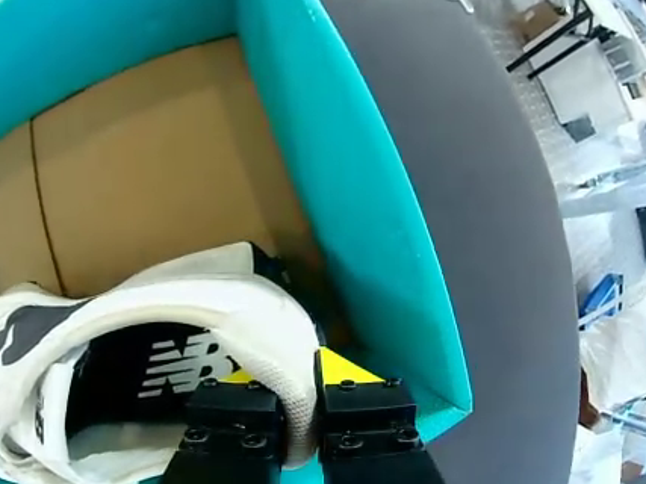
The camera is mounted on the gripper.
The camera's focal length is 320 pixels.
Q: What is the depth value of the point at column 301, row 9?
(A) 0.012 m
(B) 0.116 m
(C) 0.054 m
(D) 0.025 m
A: (B) 0.116 m
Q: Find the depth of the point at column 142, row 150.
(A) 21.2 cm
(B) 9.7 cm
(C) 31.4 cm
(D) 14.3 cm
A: (A) 21.2 cm
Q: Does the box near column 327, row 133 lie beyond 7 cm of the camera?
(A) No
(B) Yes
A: (B) Yes
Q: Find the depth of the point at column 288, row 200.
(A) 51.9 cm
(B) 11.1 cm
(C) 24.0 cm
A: (C) 24.0 cm
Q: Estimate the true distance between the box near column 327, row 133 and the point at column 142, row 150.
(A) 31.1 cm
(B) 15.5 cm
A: (B) 15.5 cm
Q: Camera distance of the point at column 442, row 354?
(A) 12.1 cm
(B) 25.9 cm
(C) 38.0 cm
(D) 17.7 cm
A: (A) 12.1 cm
